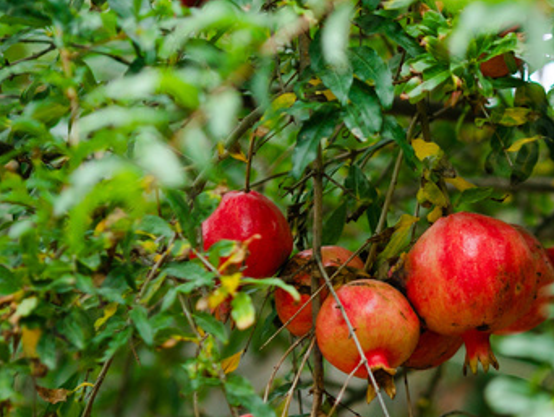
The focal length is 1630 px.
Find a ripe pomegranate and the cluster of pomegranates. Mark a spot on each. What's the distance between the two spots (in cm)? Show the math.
Ripe pomegranate: at (473, 279), depth: about 102.0 cm
Cluster of pomegranates: at (370, 348), depth: about 103.1 cm
Offset across the image: about 7.8 cm
Depth offset = 103.1 - 102.0 = 1.1 cm
Distance = sqrt(offset across the image^2 + depth offset^2) = sqrt(7.8^2 + 1.1^2) = 7.9 cm
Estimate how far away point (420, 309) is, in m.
1.05
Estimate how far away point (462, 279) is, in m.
1.02
